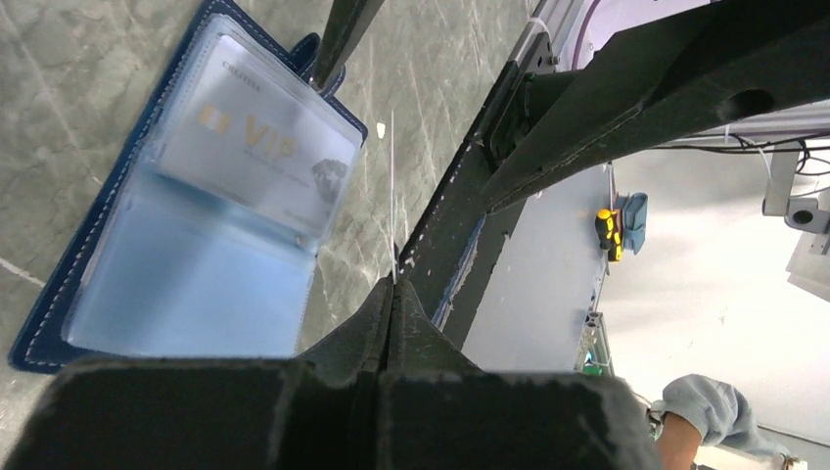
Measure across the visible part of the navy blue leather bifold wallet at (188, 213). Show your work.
Physical size ≈ 9.8 cm
Endpoints: (112, 171), (310, 281)
Size in pixels = √((310 − 112)² + (281 − 171)²) = 227 px
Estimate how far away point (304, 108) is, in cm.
19.9
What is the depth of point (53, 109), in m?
0.137
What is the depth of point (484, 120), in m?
0.380
